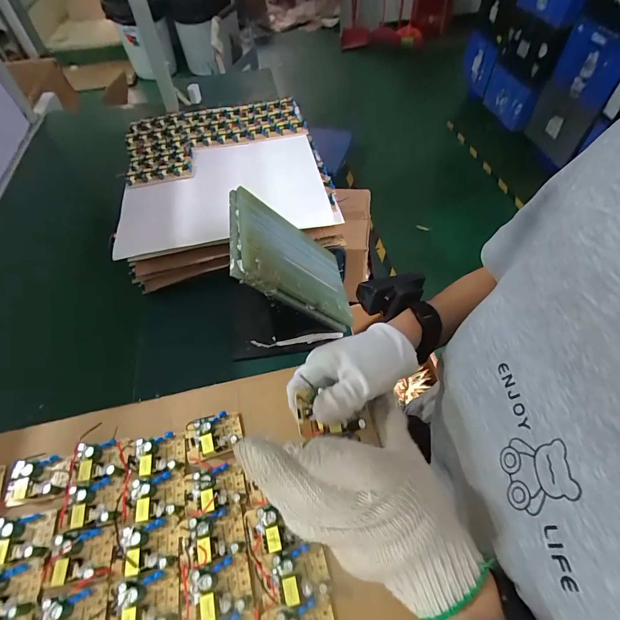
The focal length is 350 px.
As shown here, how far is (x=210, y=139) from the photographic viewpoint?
81.2cm

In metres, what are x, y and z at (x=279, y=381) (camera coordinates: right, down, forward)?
(-0.033, 0.077, 0.374)

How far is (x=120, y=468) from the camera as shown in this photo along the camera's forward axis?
1.022 ft

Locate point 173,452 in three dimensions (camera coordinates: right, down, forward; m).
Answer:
(-0.126, 0.132, 0.321)

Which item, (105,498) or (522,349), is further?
(105,498)

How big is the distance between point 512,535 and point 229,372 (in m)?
0.648

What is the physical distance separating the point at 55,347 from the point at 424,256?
2.129 metres

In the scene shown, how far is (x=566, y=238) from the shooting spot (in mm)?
227

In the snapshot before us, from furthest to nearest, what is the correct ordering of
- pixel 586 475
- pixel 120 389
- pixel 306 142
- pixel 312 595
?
pixel 306 142 → pixel 120 389 → pixel 312 595 → pixel 586 475

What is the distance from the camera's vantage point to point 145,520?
0.282 m

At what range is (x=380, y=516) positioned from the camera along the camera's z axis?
198 mm

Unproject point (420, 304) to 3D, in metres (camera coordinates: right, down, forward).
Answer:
(0.104, -0.006, 0.329)

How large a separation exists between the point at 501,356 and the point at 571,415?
5.6 centimetres

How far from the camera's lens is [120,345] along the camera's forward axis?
70.1 centimetres

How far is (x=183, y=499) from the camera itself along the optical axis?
302mm

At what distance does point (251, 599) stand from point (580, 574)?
0.707ft

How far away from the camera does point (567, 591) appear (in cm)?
18.1

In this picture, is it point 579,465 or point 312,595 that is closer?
point 579,465

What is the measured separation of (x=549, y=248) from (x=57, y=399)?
81.7 cm

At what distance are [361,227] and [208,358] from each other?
0.692m

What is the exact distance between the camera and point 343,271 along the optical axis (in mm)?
776

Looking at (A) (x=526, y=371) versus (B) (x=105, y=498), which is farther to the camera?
(B) (x=105, y=498)

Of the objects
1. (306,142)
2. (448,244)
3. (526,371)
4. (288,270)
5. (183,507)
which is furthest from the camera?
(448,244)
